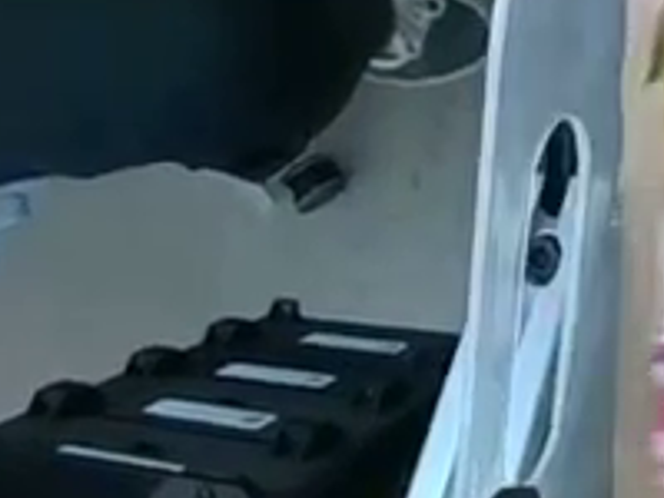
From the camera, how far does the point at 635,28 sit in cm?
19.1

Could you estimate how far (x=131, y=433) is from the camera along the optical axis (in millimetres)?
320

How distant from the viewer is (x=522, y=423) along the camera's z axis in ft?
0.597

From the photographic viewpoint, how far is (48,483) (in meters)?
0.305

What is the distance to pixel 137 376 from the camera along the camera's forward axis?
375 mm

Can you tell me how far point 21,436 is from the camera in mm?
321

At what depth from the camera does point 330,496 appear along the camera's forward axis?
0.955ft

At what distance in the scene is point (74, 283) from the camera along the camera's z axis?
1.082m
